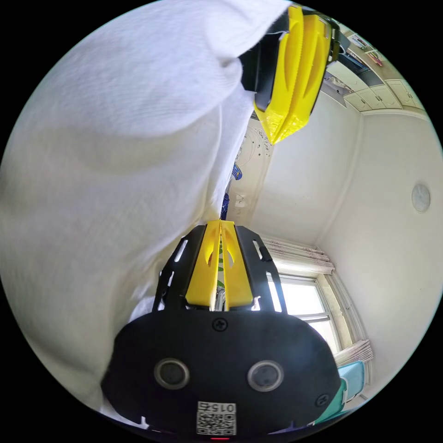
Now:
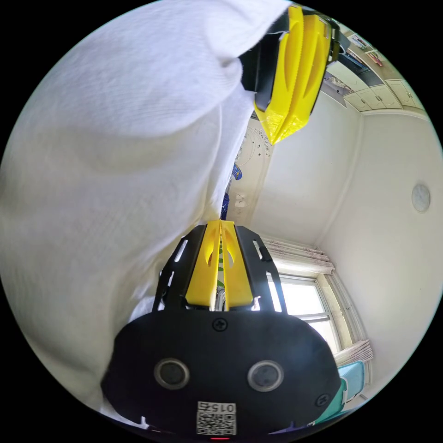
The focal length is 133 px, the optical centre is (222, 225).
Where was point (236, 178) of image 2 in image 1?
[236, 178]
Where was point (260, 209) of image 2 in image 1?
[259, 209]
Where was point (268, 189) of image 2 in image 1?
[268, 189]
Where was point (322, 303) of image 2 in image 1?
[322, 303]
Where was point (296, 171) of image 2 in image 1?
[296, 171]
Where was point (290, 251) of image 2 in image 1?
[290, 251]
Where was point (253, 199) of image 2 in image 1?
[253, 199]
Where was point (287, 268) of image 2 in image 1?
[287, 268]
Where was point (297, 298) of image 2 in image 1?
[297, 298]
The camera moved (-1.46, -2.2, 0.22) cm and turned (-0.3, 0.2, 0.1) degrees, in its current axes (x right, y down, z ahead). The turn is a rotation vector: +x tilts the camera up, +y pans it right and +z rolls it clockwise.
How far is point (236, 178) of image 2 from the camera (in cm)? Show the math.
In image 1: (236, 178)
Lens distortion: small
With the camera's turn undone = (236, 178) rotated by (0.3, -0.2, -0.1) degrees = (235, 177)
Parallax in x = 235 - 236 = -1 px, too small to triangulate
Estimated depth ≈ 264.1 cm
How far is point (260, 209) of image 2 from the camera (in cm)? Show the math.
In image 1: (259, 209)
Lens distortion: small
With the camera's turn undone = (259, 209) rotated by (0.3, -0.2, -0.1) degrees = (258, 208)
Parallax in x = 258 - 260 = -2 px, too small to triangulate
Estimated depth ≈ 315.4 cm
